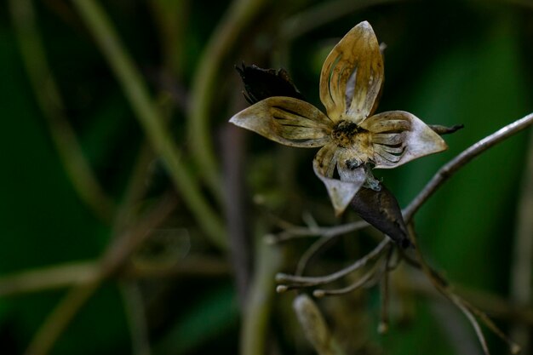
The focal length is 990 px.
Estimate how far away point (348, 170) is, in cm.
21.3
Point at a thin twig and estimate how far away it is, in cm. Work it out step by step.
Pixel: (338, 273)
Opposite edges: (278, 282), (390, 242)
Apparent span = √((390 - 278)² + (282 - 242)²) = 119 px
True span ≈ 3.0 cm
Depth = focal length × true span / apparent span = 990 × 3.0 / 119 = 25.0 cm
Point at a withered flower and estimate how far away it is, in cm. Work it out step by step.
Pixel: (346, 122)
Opposite edges: (252, 105), (444, 149)
Apparent span = √((444 - 252)² + (149 - 105)²) = 197 px
True span ≈ 4.3 cm
Depth = focal length × true span / apparent span = 990 × 4.3 / 197 = 21.6 cm
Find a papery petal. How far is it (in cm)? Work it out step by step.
Pixel: (356, 67)
Opposite edges: (341, 118), (365, 21)
Apparent span = √((365 - 341)² + (118 - 21)²) = 100 px
True span ≈ 2.2 cm
Depth = focal length × true span / apparent span = 990 × 2.2 / 100 = 21.8 cm
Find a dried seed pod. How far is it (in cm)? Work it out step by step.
Pixel: (382, 213)
Opposite edges: (359, 190), (411, 244)
Apparent span = √((411 - 359)² + (244 - 190)²) = 75 px
True span ≈ 1.5 cm
Depth = focal length × true span / apparent span = 990 × 1.5 / 75 = 19.8 cm
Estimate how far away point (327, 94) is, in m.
0.221
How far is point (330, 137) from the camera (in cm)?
22.0
